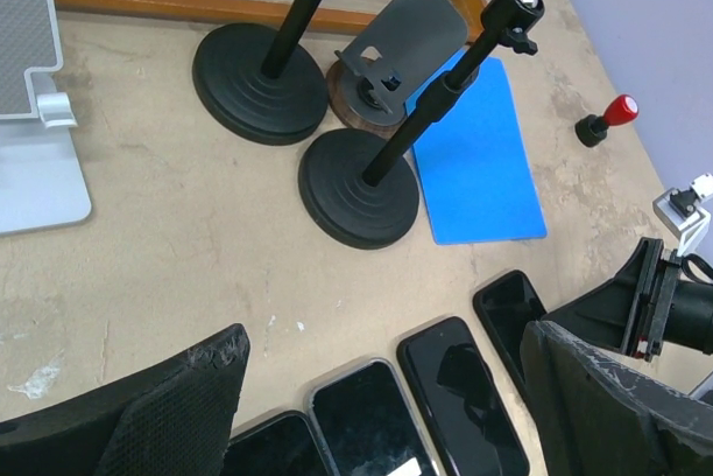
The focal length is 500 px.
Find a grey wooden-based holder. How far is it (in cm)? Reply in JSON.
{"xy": [415, 33], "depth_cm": 41.4}
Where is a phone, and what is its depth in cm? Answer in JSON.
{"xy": [443, 365], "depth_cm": 41.4}
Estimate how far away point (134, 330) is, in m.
0.310
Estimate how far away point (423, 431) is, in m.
0.393
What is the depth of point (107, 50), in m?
0.362
